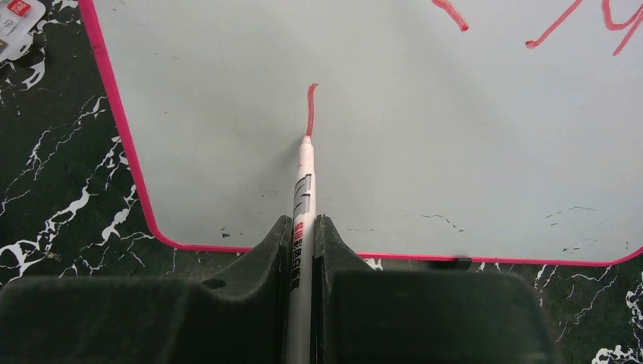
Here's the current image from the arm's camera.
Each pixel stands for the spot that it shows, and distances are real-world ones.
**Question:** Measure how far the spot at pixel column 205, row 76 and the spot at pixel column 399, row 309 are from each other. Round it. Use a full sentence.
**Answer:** The distance separating the spot at pixel column 205, row 76 and the spot at pixel column 399, row 309 is roughly 0.15 meters.

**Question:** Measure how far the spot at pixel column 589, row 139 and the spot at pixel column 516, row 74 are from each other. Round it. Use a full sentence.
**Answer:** The distance separating the spot at pixel column 589, row 139 and the spot at pixel column 516, row 74 is roughly 0.08 meters.

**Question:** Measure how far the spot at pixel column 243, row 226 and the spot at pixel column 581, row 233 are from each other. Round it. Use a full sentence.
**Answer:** The distance separating the spot at pixel column 243, row 226 and the spot at pixel column 581, row 233 is roughly 0.27 meters.

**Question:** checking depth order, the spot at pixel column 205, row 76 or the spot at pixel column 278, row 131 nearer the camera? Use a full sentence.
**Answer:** From the camera's viewpoint, the closer of the spot at pixel column 205, row 76 and the spot at pixel column 278, row 131 is the spot at pixel column 205, row 76.

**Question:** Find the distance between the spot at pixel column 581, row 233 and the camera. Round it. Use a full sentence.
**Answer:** Looking through the camera, the spot at pixel column 581, row 233 is about 0.27 meters away.

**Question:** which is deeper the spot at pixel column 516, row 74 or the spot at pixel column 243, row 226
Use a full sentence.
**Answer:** When the spot at pixel column 516, row 74 and the spot at pixel column 243, row 226 are compared by camera distance, the farther is the spot at pixel column 243, row 226.

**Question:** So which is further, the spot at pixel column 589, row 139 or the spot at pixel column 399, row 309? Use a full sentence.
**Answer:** Comparing the spot at pixel column 399, row 309 and the spot at pixel column 589, row 139, the more distant object is the spot at pixel column 589, row 139.

